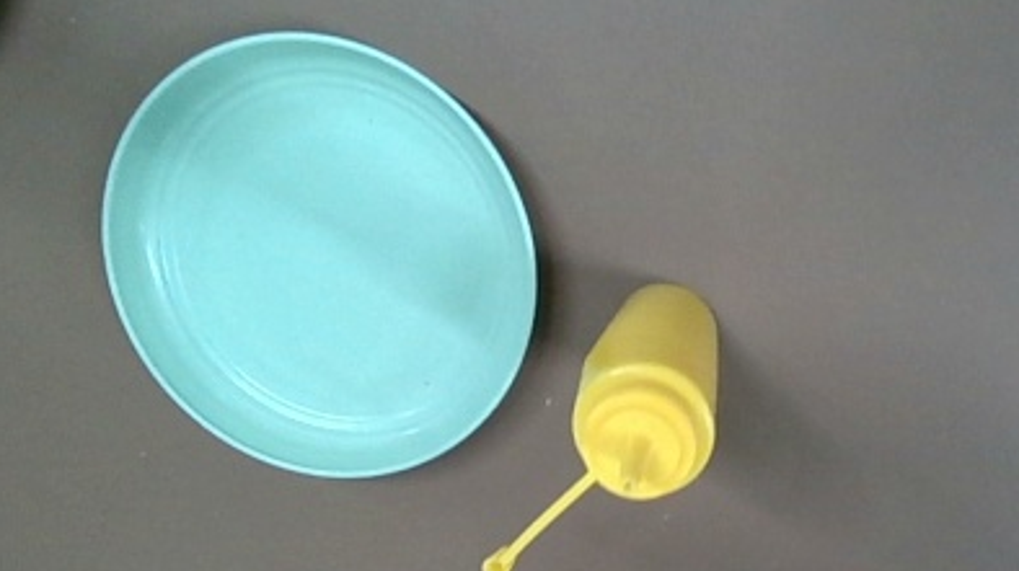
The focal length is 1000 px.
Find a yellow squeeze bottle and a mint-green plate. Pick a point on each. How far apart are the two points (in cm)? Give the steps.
Yellow squeeze bottle: pixel (642, 414), depth ≈ 32.2 cm
Mint-green plate: pixel (316, 233), depth ≈ 46.0 cm
Offset in the image plane ≈ 17.4 cm
Depth offset = 46.0 - 32.2 = 13.8 cm
Straight-line distance = √(offset in the image plane² + depth offset²) = √(17.4² + 13.8²) = 22.2 cm
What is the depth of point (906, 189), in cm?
43.4
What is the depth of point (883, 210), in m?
0.438
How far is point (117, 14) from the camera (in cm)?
44.0
